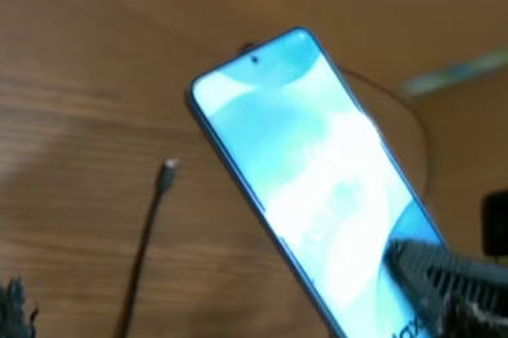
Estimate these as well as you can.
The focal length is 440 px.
How far forward along the gripper's axis does the phone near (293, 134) sit relative to the gripper's fingertips?
109 mm

left or right of the gripper, the phone?
right

